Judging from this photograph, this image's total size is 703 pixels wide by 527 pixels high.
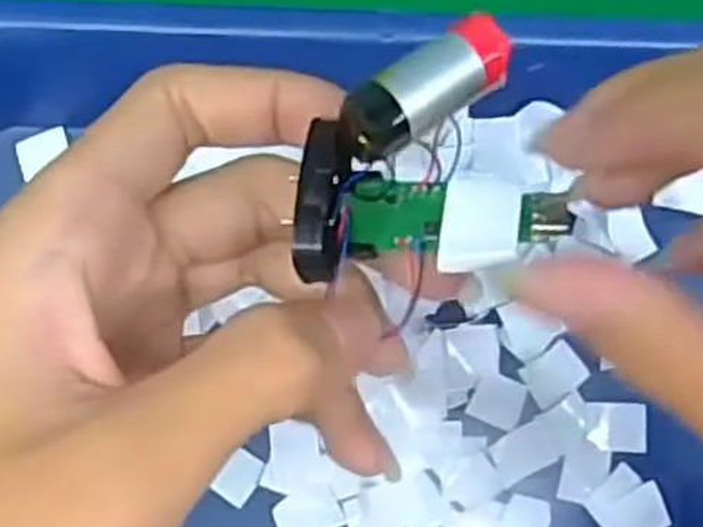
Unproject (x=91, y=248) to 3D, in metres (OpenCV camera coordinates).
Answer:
(-0.046, -0.003, 0.167)

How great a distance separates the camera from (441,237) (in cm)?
18.3

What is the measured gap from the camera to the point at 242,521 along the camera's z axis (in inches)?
11.15

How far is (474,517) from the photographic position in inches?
11.37

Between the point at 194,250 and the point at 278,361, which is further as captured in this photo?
the point at 194,250

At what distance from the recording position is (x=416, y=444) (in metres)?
0.288

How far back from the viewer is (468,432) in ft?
0.950

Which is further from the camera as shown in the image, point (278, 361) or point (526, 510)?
point (526, 510)

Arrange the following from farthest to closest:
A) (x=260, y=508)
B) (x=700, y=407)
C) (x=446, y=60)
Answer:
1. (x=260, y=508)
2. (x=446, y=60)
3. (x=700, y=407)

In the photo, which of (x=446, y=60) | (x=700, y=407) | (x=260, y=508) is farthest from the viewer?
(x=260, y=508)

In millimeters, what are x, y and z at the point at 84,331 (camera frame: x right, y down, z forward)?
(-47, 12, 166)

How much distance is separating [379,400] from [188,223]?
0.114 meters

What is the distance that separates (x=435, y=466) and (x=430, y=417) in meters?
0.015

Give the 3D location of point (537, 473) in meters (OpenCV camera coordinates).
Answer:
(0.058, 0.065, 0.291)

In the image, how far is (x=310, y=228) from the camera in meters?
0.175

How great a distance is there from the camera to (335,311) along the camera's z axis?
176 mm

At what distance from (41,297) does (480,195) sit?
84 mm

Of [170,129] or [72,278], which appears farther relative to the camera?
[170,129]

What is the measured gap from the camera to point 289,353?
0.513 feet

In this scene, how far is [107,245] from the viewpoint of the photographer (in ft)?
0.561

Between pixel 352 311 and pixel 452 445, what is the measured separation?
0.402ft

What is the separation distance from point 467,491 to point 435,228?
132mm
